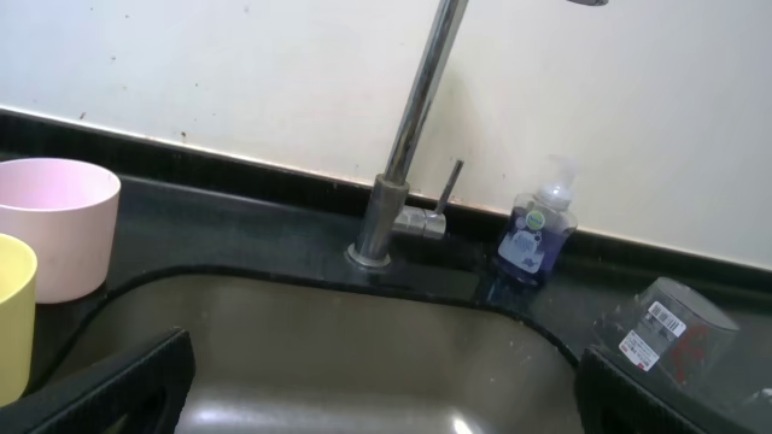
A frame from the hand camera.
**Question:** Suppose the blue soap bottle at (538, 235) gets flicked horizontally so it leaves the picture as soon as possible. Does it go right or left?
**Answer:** right

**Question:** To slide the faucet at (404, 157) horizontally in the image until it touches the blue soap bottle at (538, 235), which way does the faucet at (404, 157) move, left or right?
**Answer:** right

